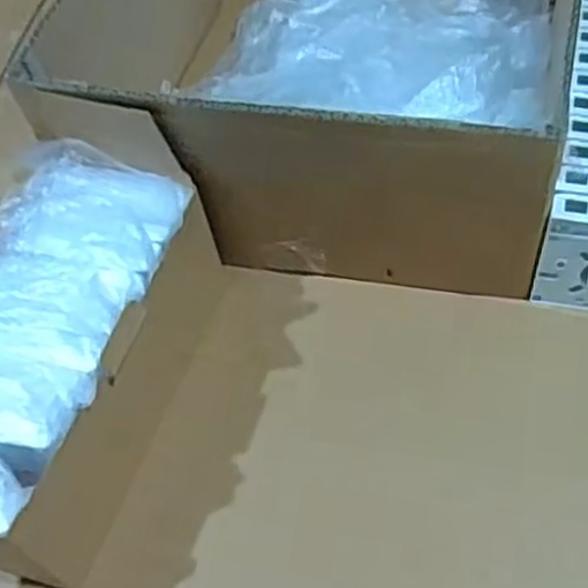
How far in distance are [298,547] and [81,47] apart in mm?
338

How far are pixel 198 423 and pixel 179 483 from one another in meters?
0.039

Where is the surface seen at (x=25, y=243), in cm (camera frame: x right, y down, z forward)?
(-14.7, -2.8, 46.0)

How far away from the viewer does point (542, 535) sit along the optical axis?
1.435ft

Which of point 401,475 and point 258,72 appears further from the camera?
point 258,72

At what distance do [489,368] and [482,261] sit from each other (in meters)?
0.071

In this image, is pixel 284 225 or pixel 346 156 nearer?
pixel 346 156

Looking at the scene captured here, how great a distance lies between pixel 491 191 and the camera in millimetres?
447

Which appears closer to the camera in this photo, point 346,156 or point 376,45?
point 346,156

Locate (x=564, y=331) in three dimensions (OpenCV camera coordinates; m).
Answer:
(0.164, 0.023, 0.476)

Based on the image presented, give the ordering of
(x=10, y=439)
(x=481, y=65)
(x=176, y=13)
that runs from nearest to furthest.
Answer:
1. (x=10, y=439)
2. (x=481, y=65)
3. (x=176, y=13)

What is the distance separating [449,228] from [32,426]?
0.257m

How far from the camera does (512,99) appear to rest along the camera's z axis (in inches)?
21.83

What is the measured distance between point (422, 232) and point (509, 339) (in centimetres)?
8.4

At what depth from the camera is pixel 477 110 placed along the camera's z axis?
1.839 feet

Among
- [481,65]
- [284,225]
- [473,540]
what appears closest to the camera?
[473,540]

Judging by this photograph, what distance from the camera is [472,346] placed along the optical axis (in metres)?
0.477

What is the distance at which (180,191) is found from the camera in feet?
1.503

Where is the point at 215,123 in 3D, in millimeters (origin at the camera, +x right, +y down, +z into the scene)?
(-43, -94, 450)

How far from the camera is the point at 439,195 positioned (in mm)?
465

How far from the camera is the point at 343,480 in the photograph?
46.2 cm

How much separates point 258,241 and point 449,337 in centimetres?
13.9

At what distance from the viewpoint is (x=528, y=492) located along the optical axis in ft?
1.465
